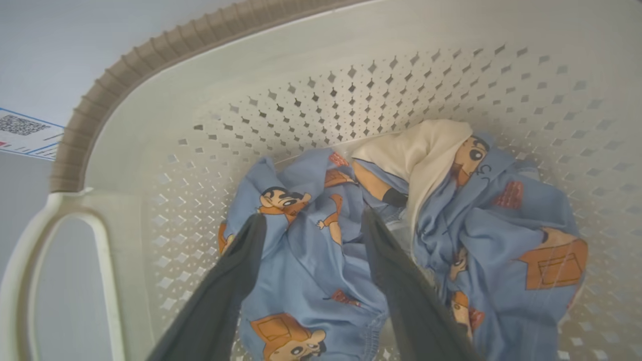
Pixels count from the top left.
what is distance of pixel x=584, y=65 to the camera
11.8 cm

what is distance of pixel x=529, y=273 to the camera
13.7 cm

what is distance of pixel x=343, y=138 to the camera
20.5 cm

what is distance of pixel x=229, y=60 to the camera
11.6 cm

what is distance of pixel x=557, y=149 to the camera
15.1 cm

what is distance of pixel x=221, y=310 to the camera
6.6 cm

